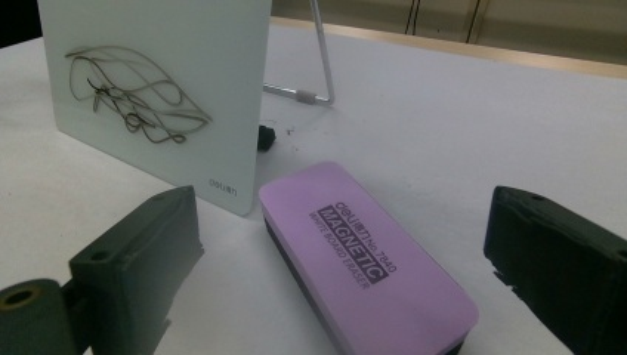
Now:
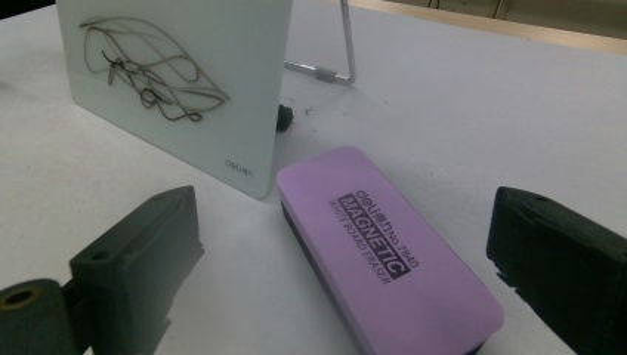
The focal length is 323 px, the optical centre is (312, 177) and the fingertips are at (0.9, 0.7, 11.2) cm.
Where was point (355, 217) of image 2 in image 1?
[334, 227]
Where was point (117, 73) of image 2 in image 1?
[102, 99]
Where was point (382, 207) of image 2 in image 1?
[360, 217]
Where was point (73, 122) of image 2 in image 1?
[57, 148]
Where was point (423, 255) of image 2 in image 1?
[401, 260]
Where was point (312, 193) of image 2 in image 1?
[293, 205]
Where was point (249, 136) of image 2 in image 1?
[231, 155]
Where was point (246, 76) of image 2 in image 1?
[227, 97]
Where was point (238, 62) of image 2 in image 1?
[220, 85]
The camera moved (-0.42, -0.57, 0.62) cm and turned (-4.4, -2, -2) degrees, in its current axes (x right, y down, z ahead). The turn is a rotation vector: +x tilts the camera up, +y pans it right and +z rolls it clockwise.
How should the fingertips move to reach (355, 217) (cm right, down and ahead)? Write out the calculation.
In image 1: (334, 227)
Lens distortion: small
Without the rotation = (334, 227) rotated by (4.4, 2, 2) degrees = (344, 203)
Disparity in y = 203 − 217 = -14 px
Pixels from centre = 203 − 177 = 26 px
Depth = (focal length × move down − pixels from centre × move ahead) / disparity = (323 × (-0.57) − 26 × 0.62) / (-14) = (-184.11 − 16.12) / (-14) = -200.23 / (-14) = 14.3 cm
Right of the camera = (x − centre x) × depth / focal length = (355 − 312) × 14.3 / 323 = 1.9 cm
Down from the camera = (y − centre y) × depth / focal length = (217 − 177) × 14.3 / 323 = 1.8 cm
Offset = (right, down, depth) − fingertips = (1.9, 1.8, 14.3) − (0.9, 0.7, 11.2) = (1.0, 1.1, 3.1) cm
Is that point where the fingertips would close? no
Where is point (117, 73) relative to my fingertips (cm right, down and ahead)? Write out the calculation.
In image 1: (102, 99)
Lens distortion: small
Without the rotation = (102, 99) rotated by (4.4, 2, 2) degrees = (116, 67)
Disparity in y = 67 − 73 = -6 px, too small to triangulate
Depth ≈ 22.5 cm
Right of the camera ≈ -13.8 cm
Down from the camera ≈ -7.3 cm
Offset = (right, down, depth) − fingertips = (-13.8, -7.3, 22.5) − (0.9, 0.7, 11.2) = (-14.7, -8.0, 11.3) cm
Is that point where the fingertips would close? no
